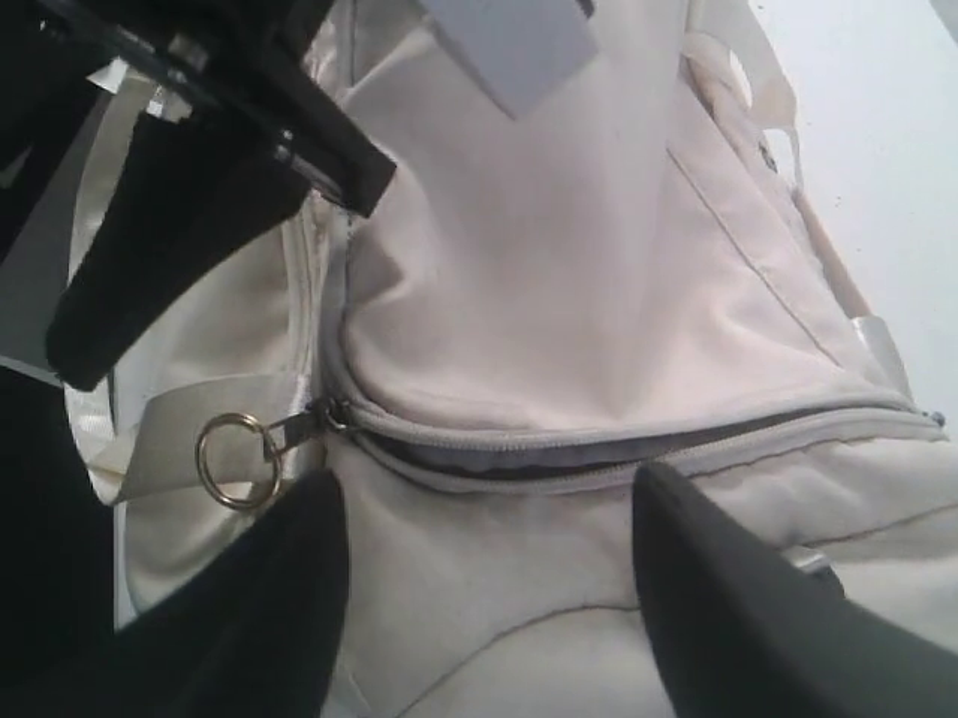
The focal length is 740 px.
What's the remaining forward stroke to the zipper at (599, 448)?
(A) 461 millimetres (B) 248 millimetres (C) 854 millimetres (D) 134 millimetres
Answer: D
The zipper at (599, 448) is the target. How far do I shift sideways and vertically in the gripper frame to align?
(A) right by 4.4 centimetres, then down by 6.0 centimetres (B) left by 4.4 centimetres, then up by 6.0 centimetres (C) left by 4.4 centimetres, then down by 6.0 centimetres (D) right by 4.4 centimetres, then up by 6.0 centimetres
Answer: A
